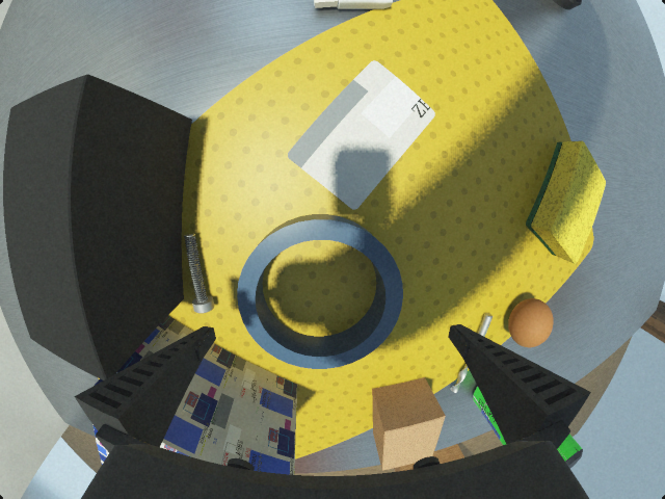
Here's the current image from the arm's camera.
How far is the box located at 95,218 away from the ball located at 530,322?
271 mm
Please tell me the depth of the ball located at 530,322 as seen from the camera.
155 mm
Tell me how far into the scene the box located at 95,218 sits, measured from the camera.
68 mm
